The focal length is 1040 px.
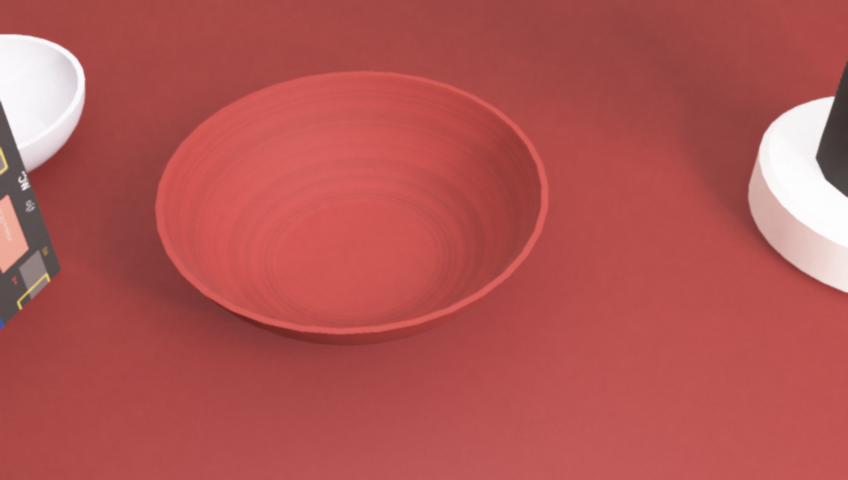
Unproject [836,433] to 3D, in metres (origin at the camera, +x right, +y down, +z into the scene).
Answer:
(0.180, 0.084, 0.454)

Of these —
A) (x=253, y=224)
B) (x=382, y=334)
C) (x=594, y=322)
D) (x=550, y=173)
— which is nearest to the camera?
(x=382, y=334)

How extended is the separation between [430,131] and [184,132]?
151 mm

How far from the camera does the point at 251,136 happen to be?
0.545 metres

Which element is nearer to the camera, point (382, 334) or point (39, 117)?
point (382, 334)

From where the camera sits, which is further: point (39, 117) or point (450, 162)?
point (39, 117)

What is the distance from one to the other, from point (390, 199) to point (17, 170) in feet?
0.611

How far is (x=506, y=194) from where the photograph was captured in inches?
20.49

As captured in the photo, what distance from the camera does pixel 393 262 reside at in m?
0.523

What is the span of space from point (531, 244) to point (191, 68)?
29.0 centimetres

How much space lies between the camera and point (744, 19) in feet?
2.256

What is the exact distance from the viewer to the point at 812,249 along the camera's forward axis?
0.507 metres

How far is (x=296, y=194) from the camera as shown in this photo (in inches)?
21.78

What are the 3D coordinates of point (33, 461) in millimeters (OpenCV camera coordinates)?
(-167, 95, 445)

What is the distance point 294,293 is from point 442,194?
0.319 feet

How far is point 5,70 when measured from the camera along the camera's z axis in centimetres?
61.5

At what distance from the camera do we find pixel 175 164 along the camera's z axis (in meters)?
0.505
